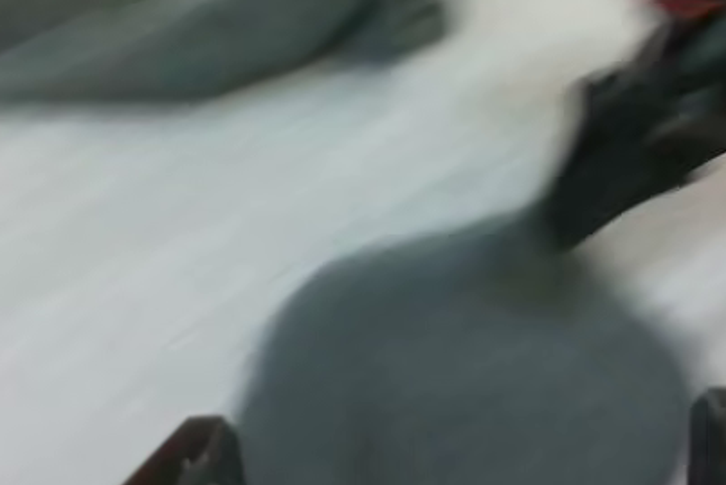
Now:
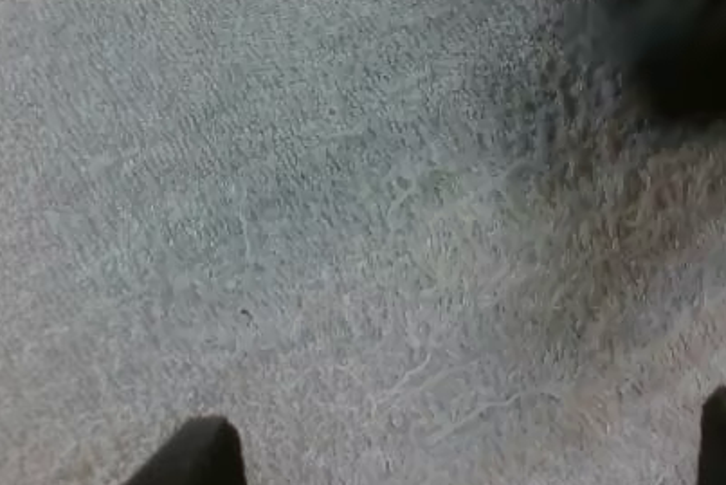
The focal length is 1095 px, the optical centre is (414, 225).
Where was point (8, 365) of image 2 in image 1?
out of view
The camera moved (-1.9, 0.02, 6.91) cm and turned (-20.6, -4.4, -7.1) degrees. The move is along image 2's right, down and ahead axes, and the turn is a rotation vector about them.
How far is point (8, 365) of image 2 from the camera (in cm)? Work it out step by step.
Same point in image 1: out of view, so can't triangulate
Depth ≈ 30.8 cm
